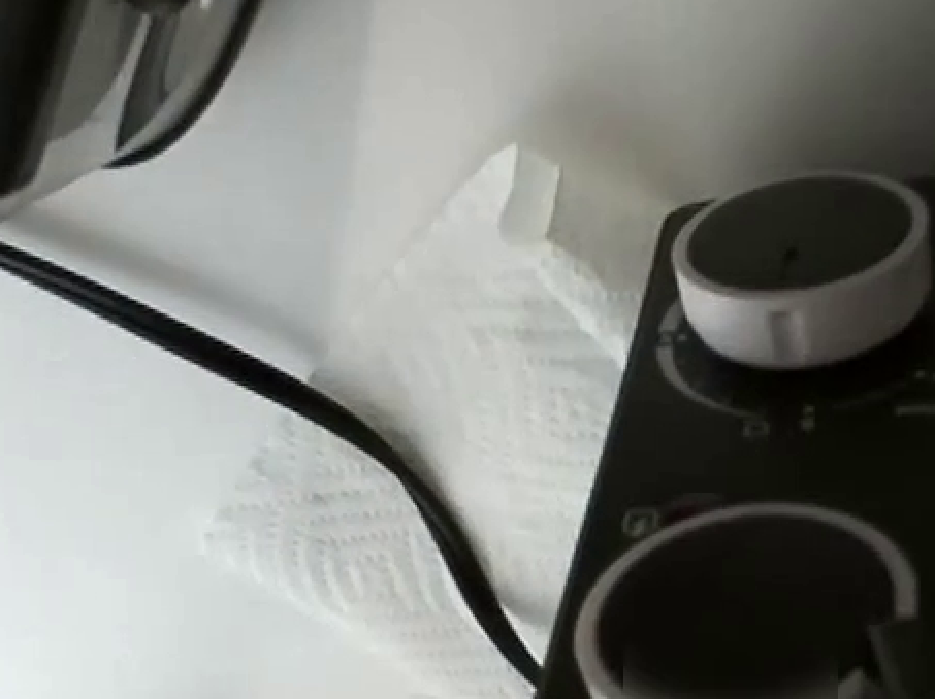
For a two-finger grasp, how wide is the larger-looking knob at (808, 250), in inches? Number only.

1.6

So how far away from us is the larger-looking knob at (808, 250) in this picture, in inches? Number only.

9.5

